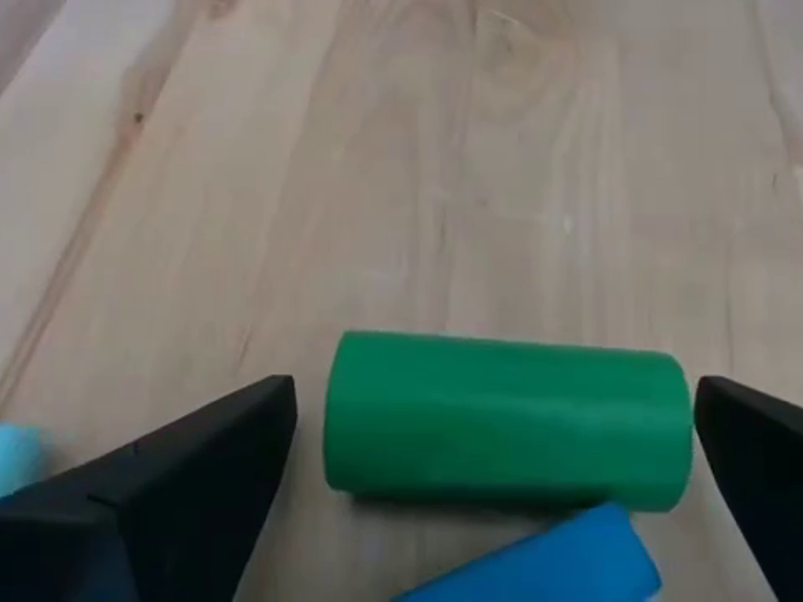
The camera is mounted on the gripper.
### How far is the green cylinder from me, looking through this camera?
Around 9.1 centimeters.

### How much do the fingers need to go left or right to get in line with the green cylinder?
0.6 centimeters to the left.

